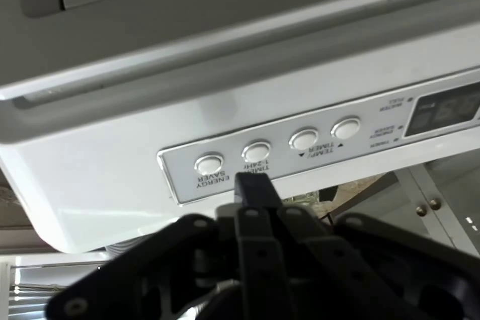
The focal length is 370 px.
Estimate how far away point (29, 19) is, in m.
0.16
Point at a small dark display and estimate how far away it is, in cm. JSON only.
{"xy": [450, 107], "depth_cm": 19.5}
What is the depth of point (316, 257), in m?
0.10
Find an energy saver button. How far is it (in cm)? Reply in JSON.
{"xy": [210, 164], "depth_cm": 19.2}
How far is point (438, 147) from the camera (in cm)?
22.0
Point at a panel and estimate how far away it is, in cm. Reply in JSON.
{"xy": [183, 176], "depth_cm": 19.7}
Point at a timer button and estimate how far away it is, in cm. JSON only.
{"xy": [256, 153], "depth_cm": 19.1}
